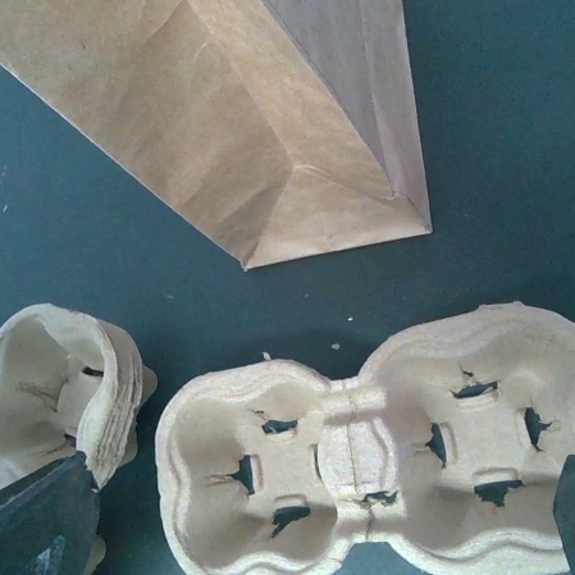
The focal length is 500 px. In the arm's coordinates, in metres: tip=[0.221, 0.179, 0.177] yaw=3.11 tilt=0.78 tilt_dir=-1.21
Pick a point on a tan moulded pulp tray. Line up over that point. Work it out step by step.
Tan moulded pulp tray: pixel (432, 453)
Where the gripper would land: (446, 457)
Error right in the picture: about -0.005 m
Error up in the picture: about 0.002 m
Picture right, in the arm's axes = (cos(yaw), sin(yaw)) = (cos(3.11), sin(3.11)) = (-1.000, 0.032)
Picture up, in the arm's axes = (-sin(yaw), cos(yaw)) = (-0.032, -1.000)
Move = error right * picture right + error up * picture up = -0.005 * (-1.000, 0.032) + 0.002 * (-0.032, -1.000) = (0.005, -0.002) m
New position = tip + move = (0.221, 0.179) + (0.005, -0.002) = (0.226, 0.177) m
Distance to move = sqrt(0.005^2 + (-0.002)^2) = 0.005 m
Lined up already (within 0.02 m)? 0.005 < 0.02, so yes
